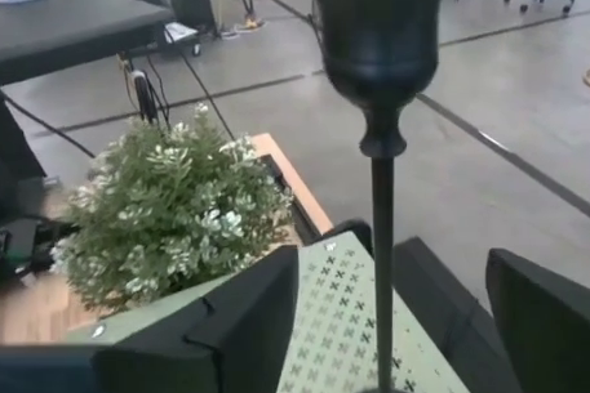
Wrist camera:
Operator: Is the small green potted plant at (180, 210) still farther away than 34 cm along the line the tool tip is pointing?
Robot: Nope
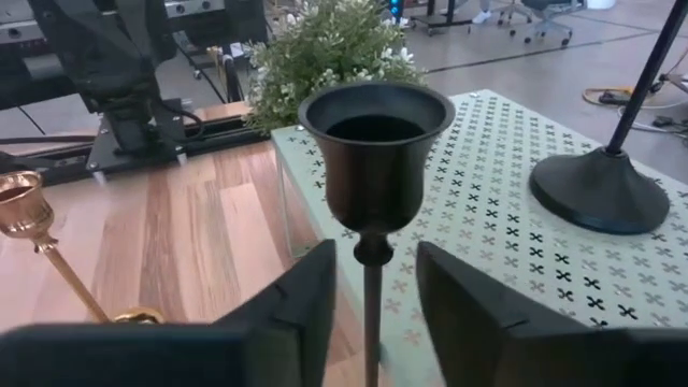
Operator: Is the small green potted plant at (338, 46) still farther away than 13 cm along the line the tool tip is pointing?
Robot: Yep
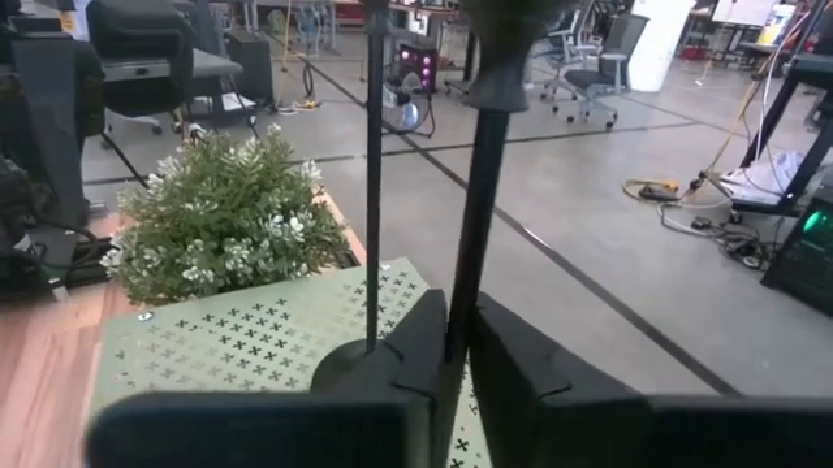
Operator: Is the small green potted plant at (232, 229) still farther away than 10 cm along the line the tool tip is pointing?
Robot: Yep
